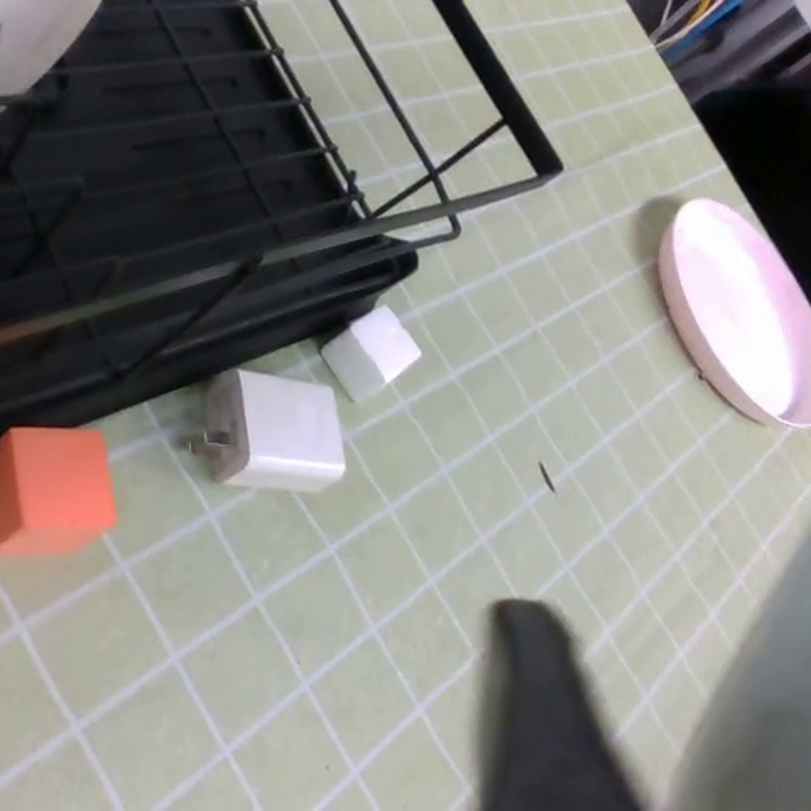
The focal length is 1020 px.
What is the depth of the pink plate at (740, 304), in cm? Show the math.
Physical size ≈ 18.9 cm
Edge pixels: (677, 209), (808, 426)
Apparent size = √((808 - 677)² + (426 - 209)²) = 253 px
Depth = focal length · physical size / apparent size = 1020 · 18.9 / 253 = 76.2 cm
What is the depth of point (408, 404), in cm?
53.5
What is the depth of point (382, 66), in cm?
66.3
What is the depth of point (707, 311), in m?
0.774
